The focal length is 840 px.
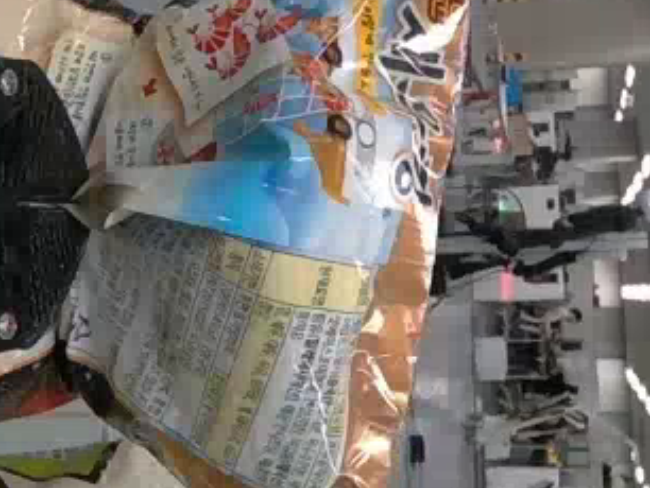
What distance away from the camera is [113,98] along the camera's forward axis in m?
0.20

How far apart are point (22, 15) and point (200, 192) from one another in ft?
0.27

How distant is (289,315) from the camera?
0.15 metres

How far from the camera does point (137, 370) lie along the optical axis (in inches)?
6.87

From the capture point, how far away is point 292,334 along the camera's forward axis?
15.3 cm

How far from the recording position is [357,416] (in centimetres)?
16.2

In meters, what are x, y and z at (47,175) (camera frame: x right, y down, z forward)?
(-0.054, -0.014, 0.166)

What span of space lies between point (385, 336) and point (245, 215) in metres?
0.04

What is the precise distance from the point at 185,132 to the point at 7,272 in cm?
4.6

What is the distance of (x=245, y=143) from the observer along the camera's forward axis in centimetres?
15.9

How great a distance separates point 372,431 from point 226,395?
0.096 feet

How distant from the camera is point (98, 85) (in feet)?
0.66

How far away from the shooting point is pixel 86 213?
173 millimetres

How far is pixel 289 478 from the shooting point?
0.522 feet

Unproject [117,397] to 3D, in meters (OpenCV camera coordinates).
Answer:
(-0.043, 0.032, 0.181)

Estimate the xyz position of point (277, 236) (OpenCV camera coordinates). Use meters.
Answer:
(-0.008, -0.001, 0.150)
